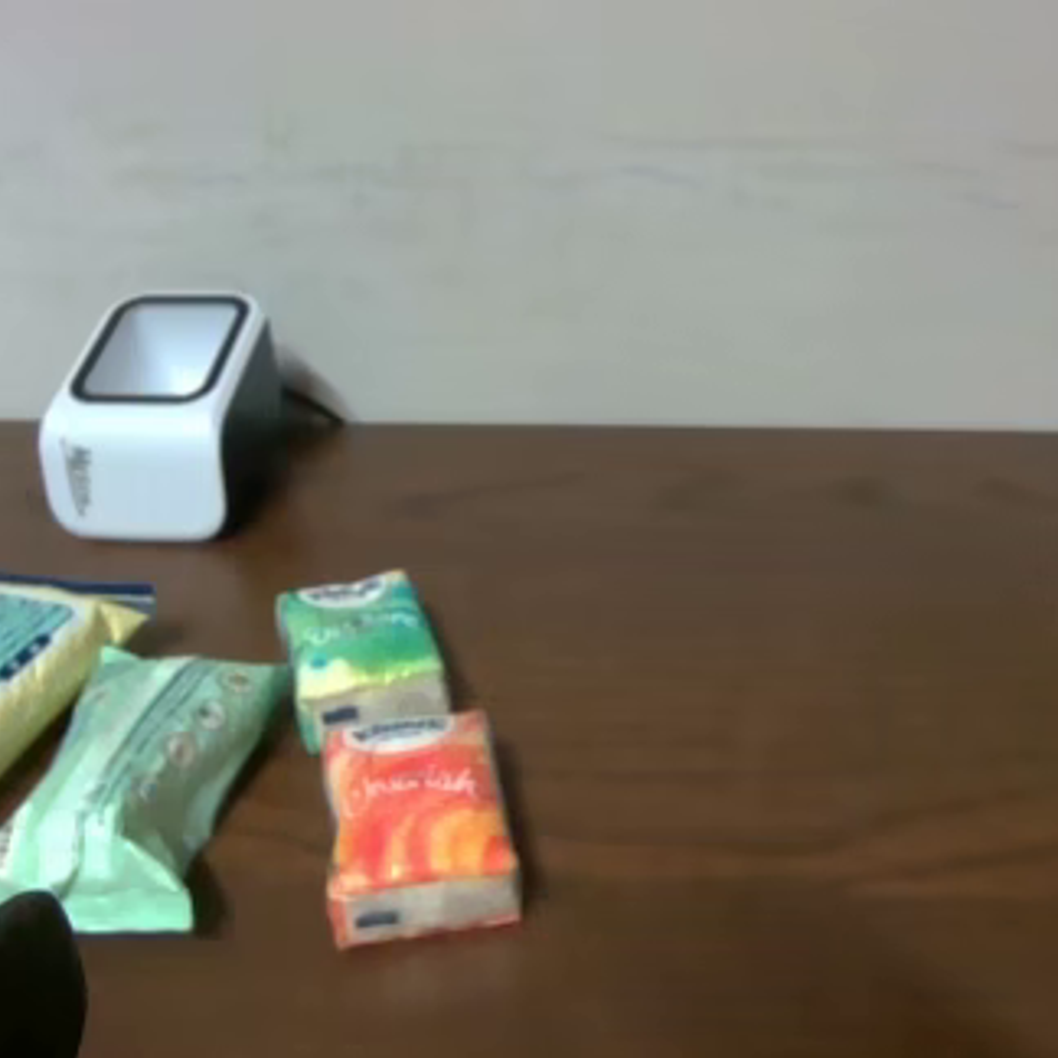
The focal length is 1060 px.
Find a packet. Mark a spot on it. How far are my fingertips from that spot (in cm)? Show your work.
Where the fingertips would meet: at (588, 972), depth ≈ 9.5 cm
Packet: at (422, 880), depth ≈ 28.7 cm
Forward = object depth - fingertip depth = 28.7 - 9.5 = 19.2 cm
Right of the fingertips ≈ -4.5 cm
Down from the fingertips ≈ 4.6 cm
Straight-line distance = √(forward² + right² + down²) = √(19.2² + (-4.5)² + 4.6²) = 20.2 cm
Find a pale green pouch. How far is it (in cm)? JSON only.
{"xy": [102, 837], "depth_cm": 29.1}
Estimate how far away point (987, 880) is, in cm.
31.7
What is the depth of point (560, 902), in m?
0.312
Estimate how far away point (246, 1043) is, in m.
0.273
